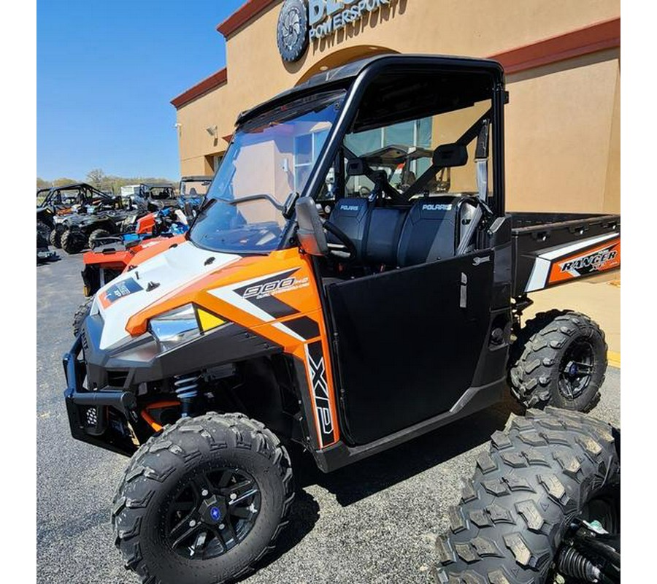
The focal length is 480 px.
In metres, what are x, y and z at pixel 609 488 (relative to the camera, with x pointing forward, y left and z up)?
(1.80, -1.04, -0.73)

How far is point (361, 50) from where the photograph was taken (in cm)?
1166

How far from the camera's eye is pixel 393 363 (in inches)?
97.5

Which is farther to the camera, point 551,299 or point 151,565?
point 551,299

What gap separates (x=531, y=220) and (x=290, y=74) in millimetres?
11882

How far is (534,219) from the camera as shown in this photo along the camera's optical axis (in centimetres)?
442

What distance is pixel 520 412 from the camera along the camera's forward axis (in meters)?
3.64

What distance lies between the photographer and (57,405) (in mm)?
4031

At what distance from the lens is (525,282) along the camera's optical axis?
322cm

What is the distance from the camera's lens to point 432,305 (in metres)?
2.55

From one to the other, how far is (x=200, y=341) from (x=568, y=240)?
2708mm

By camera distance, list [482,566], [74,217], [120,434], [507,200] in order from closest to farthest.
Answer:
[482,566], [120,434], [507,200], [74,217]

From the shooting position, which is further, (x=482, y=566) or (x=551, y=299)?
(x=551, y=299)

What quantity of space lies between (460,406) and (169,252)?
76.5 inches

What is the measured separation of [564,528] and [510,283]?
159cm

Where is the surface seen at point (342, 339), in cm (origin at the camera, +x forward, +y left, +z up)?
(230, -6, -23)

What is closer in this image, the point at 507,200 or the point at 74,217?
the point at 507,200

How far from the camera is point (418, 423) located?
266 centimetres

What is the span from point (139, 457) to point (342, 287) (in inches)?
44.4

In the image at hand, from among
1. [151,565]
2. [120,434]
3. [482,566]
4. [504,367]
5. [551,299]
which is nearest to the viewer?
[482,566]

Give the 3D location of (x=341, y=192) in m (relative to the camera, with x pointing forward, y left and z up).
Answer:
(3.79, -0.10, 0.78)

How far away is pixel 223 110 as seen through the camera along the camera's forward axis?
1980 centimetres

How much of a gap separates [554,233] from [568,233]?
17 cm
